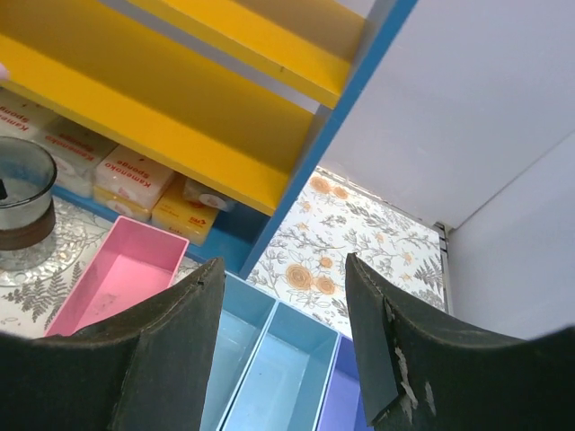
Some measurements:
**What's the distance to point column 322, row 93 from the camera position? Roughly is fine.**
Around 253 mm

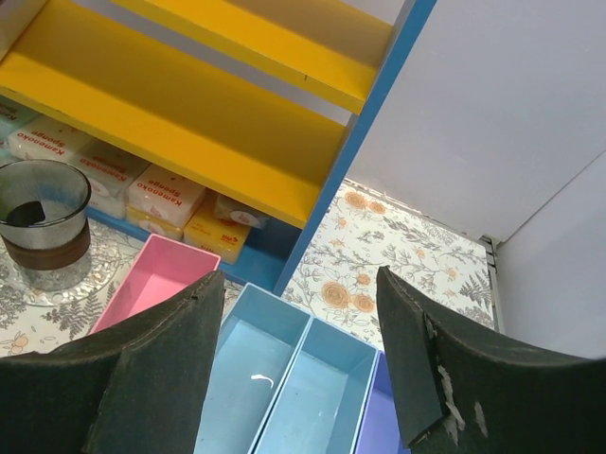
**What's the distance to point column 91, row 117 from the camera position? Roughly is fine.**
Around 353 mm

